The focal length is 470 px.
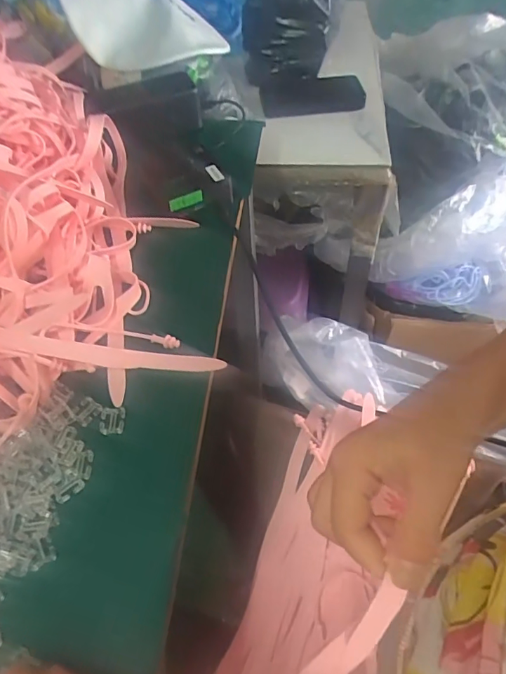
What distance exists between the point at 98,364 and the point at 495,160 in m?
0.813

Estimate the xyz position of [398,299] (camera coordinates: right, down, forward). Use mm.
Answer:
(312, -80, 1007)

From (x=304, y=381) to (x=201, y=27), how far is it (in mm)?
601

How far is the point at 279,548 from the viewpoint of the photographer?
1.429ft

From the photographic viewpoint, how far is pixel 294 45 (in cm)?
73.5

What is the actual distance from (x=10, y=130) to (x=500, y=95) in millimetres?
825

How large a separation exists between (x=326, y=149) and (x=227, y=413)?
403 millimetres

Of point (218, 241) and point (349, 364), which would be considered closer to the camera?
point (218, 241)

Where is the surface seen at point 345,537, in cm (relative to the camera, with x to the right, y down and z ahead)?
(4.9, 10.7, 25.1)

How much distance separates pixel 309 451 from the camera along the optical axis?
0.445 meters

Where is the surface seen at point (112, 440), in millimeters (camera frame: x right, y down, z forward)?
(-98, 73, 330)

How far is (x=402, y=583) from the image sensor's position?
234 millimetres

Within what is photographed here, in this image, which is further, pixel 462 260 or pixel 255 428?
pixel 462 260

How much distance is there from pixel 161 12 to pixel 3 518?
60.6cm

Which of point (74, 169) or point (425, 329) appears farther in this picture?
point (425, 329)

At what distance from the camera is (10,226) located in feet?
1.201

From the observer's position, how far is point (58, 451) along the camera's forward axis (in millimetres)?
321

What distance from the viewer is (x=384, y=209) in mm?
691

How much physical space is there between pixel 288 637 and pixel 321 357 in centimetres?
55.8

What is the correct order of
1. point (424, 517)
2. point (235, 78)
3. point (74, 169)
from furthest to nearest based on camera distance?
point (235, 78)
point (74, 169)
point (424, 517)

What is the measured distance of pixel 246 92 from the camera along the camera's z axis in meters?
0.724

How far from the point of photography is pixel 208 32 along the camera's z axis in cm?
62.9

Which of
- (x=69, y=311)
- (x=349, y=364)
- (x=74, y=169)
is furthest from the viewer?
(x=349, y=364)
